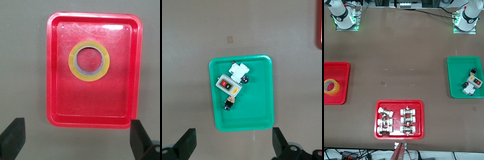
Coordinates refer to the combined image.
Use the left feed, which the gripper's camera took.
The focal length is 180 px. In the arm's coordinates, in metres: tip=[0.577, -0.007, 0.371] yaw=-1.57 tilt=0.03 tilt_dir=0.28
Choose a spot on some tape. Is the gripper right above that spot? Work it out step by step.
Tape: at (72, 62)
Spot straight below the gripper: (87, 67)
Gap right in the picture ≈ -0.039 m
Gap up in the picture ≈ 0.022 m
Picture right, in the arm's axes = (cos(yaw), sin(yaw)) = (cos(-1.57), sin(-1.57)) = (0.001, -1.000)
Picture up, in the arm's axes = (-sin(yaw), cos(yaw)) = (1.000, 0.001)
Move = gap right × picture right + gap up × picture up = -0.039 × (0.001, -1.000) + 0.022 × (1.000, 0.001) = (0.022, 0.039) m
New position = tip + move = (0.577, -0.007) + (0.022, 0.039) = (0.599, 0.032) m
Distance to move = √(0.022² + 0.039²) = 0.045 m
Lined up (within 0.02 m)? 0.045 ≥ 0.02, so no
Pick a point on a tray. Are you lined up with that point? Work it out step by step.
Tray: at (58, 101)
Spot straight below the gripper: (87, 67)
Gap right in the picture ≈ -0.091 m
Gap up in the picture ≈ -0.104 m
Picture right, in the arm's axes = (cos(yaw), sin(yaw)) = (cos(-1.57), sin(-1.57)) = (0.001, -1.000)
Picture up, in the arm's axes = (-sin(yaw), cos(yaw)) = (1.000, 0.001)
Move = gap right × picture right + gap up × picture up = -0.091 × (0.001, -1.000) + (-0.104) × (1.000, 0.001) = (-0.104, 0.091) m
New position = tip + move = (0.577, -0.007) + (-0.104, 0.091) = (0.473, 0.084) m
Distance to move = √((-0.104)² + 0.091²) = 0.138 m
Lined up (within 0.02 m)? 0.138 ≥ 0.02, so no
